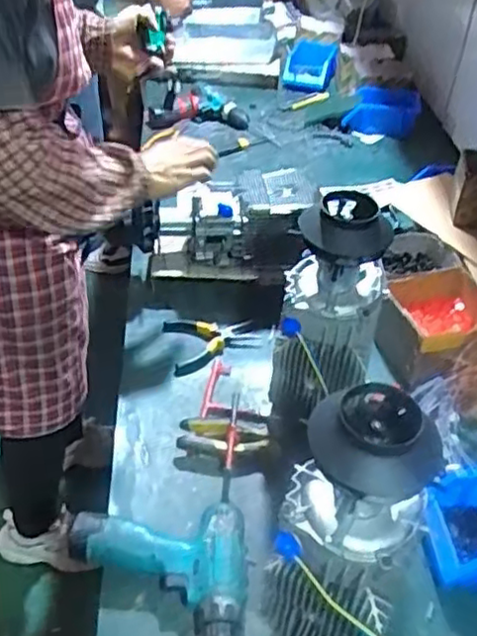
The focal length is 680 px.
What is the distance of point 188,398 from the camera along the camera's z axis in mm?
989

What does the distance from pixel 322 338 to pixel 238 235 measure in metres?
0.316

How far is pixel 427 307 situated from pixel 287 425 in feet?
1.059

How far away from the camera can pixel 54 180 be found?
2.512ft

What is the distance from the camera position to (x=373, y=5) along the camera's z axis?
6.085 feet

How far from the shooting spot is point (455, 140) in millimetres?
1704

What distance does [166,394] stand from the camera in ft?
3.309

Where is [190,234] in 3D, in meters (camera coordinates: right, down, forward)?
(-0.083, -0.144, 1.162)

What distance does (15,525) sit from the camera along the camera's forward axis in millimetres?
1514

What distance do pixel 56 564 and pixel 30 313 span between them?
2.390ft

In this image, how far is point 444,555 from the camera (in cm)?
79.4

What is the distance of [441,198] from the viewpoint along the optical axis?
1341mm

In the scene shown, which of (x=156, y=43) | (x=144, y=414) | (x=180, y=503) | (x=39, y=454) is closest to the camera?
(x=180, y=503)

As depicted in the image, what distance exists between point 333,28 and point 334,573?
1.762m

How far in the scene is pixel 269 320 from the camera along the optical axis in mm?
1120

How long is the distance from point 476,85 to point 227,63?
0.637 m

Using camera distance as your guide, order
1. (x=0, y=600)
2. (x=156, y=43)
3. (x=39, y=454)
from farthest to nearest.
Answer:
1. (x=39, y=454)
2. (x=0, y=600)
3. (x=156, y=43)

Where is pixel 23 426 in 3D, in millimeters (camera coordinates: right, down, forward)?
(-370, 187, 1163)

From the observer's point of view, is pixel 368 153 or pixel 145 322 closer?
pixel 145 322

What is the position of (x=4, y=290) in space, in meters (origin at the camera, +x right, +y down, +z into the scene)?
(-0.344, -0.041, 0.982)

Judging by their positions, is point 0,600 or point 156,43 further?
point 0,600

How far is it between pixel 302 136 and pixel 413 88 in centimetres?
33.5
